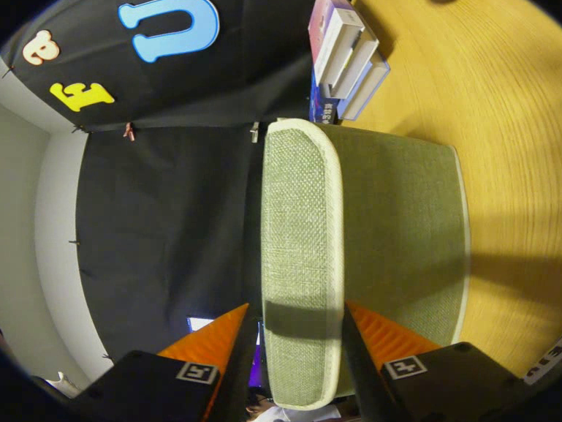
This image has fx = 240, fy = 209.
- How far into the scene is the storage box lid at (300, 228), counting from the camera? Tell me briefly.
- Maybe 5.1 inches.
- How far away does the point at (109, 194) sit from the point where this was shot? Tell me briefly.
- About 42.3 inches.
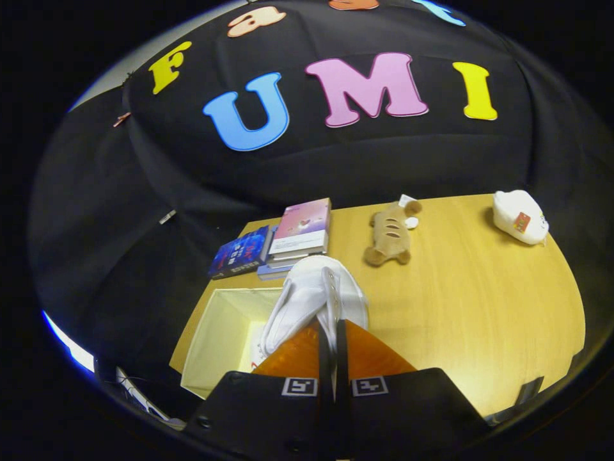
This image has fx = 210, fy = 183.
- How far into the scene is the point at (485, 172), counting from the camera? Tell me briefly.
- Maybe 22.4 inches.
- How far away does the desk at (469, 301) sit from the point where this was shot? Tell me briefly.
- About 12.3 inches.
